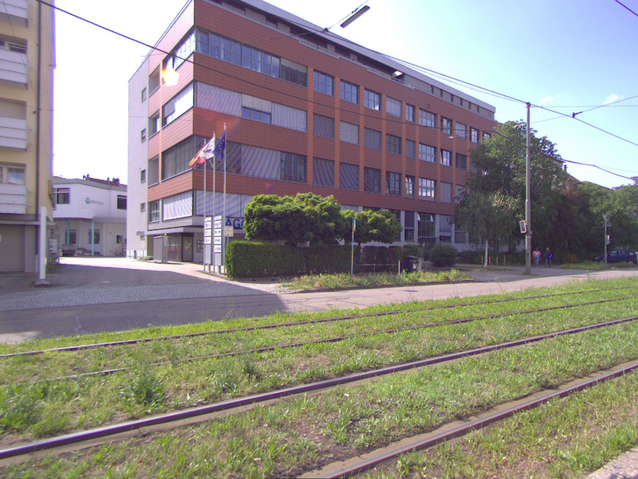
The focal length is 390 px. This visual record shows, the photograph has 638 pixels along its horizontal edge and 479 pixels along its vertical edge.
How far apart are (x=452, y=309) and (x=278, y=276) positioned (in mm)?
11131

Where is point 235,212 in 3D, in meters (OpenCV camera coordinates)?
(-7.16, -2.22, 33.70)

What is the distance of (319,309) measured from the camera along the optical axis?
8753 mm

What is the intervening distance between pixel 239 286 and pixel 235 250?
3.18 m

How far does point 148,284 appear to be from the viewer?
14558 mm

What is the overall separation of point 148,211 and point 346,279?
30.7 meters

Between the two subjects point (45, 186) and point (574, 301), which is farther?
point (45, 186)

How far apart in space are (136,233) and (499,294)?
132ft

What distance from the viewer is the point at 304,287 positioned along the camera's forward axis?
1511cm

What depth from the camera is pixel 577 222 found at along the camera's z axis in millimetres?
42693

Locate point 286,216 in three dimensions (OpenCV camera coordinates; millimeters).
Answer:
(-1523, -1020, 18516)

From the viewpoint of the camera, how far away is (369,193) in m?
44.1

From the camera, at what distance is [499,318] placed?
7.75 m

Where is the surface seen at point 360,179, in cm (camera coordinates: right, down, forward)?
(453, -629, 4319)

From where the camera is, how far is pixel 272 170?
119 feet

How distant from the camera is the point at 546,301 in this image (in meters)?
10.5

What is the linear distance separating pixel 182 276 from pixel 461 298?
12277mm

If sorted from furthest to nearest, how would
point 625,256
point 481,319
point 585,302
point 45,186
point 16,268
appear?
point 625,256 → point 45,186 → point 16,268 → point 585,302 → point 481,319

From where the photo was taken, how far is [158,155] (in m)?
37.1

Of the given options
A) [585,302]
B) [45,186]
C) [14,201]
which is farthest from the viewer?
[45,186]

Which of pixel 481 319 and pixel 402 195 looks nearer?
pixel 481 319

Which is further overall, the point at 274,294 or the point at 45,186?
the point at 45,186

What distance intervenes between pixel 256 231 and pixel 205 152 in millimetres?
4645
